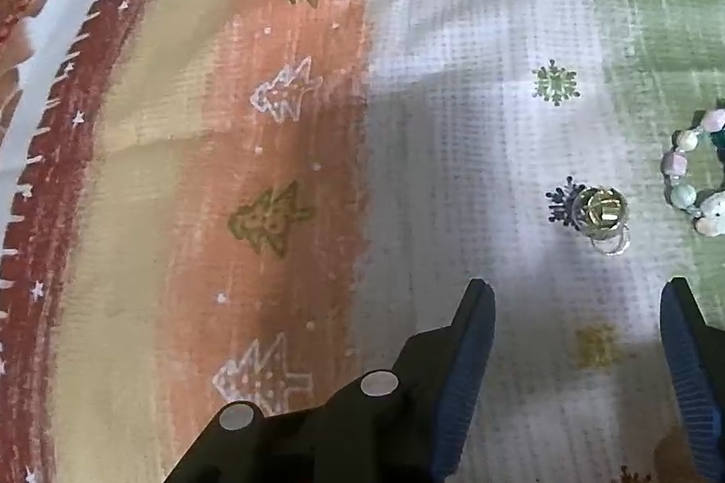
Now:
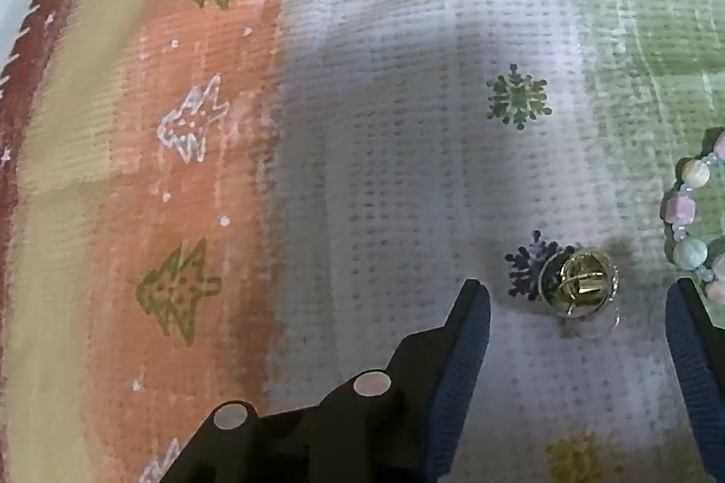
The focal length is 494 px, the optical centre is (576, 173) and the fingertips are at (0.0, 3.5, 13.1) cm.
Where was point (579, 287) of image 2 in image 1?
[601, 215]
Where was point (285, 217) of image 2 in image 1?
[372, 162]
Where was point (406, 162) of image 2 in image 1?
[471, 124]
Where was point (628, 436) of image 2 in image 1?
[639, 330]
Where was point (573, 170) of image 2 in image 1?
[595, 135]
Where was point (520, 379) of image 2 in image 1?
[556, 279]
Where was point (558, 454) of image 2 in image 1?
[586, 338]
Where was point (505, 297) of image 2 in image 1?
[545, 221]
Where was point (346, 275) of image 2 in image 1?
[424, 204]
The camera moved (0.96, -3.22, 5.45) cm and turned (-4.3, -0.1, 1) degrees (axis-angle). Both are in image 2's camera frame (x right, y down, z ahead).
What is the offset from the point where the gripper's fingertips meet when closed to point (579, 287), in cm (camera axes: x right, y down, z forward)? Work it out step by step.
Match in image 1: (601, 215)
Lens distortion: small
Corrected for the turn = (601, 215) rotated by (4.3, 0.1, -1) degrees = (602, 177)
Disparity in y = 177 − 287 = -110 px
Pixels from centre = 177 − 173 = 4 px
Depth = (focal length × move down − pixels from centre × move ahead) / disparity = (494 × (-3.22) − 4 × 5.45) / (-110) = (-1590.68 − 21.8) / (-110) = -1612.48 / (-110) = 14.7 cm
Right of the camera = (x − centre x) × depth / focal length = (579 − 576) × 14.7 / 494 = 0.1 cm
Down from the camera = (y − centre y) × depth / focal length = (287 − 173) × 14.7 / 494 = 3.4 cm
Offset = (right, down, depth) − fingertips = (0.1, 3.4, 14.7) − (0.0, 3.5, 13.1) = (0.1, -0.1, 1.6) cm
If I closed now, would that point be between the fingertips? no
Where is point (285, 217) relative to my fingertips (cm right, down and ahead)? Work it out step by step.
Match in image 1: (372, 162)
Lens distortion: significant, but it mostly cancels in the depth
Corrected for the turn = (372, 162) rotated by (4.3, 0.1, -1) degrees = (372, 128)
Disparity in y = 128 − 217 = -89 px
Pixels from centre = 128 − 173 = -45 px
Depth = (focal length × move down − pixels from centre × move ahead) / disparity = (494 × (-3.22) − (-45) × 5.45) / (-89) = (-1590.68 − (-245.25)) / (-89) = -1345.43 / (-89) = 15.1 cm
Right of the camera ≈ -10.2 cm
Down from the camera ≈ 1.5 cm
Offset = (right, down, depth) − fingertips = (-10.2, 1.5, 15.1) − (0.0, 3.5, 13.1) = (-10.2, -2.0, 2.0) cm
If I closed now, would that point be between the fingertips? no
